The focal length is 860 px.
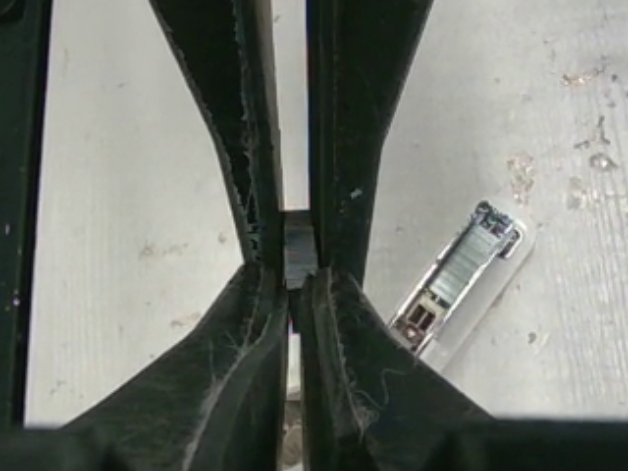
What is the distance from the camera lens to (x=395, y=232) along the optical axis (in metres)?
0.361

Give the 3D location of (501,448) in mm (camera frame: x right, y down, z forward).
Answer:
(7, 8, 34)

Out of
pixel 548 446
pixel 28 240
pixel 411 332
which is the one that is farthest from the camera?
pixel 28 240

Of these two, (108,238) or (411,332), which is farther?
(108,238)

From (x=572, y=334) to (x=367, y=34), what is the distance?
238 mm

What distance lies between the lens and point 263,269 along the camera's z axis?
0.471 ft

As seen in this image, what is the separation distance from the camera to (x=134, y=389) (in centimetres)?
9.0

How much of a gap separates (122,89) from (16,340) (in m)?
0.129

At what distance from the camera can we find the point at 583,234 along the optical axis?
1.117 feet

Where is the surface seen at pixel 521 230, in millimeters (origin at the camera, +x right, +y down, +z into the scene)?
(84, -2, 346)

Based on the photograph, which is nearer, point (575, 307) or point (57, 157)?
point (575, 307)

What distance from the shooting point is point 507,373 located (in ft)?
1.102

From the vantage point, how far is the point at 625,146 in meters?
0.345

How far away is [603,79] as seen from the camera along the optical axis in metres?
0.353

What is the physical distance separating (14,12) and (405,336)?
0.889 ft

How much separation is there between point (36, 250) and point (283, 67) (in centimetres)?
14.6

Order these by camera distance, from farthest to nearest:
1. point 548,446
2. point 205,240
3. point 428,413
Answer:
1. point 205,240
2. point 428,413
3. point 548,446

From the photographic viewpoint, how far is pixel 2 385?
0.391 m

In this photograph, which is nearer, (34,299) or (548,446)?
(548,446)

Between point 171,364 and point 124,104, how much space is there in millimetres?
332

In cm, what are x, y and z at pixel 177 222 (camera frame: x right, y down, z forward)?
(-6.2, -0.6, 38.9)

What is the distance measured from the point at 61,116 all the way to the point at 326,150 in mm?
314

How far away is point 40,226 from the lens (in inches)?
16.02
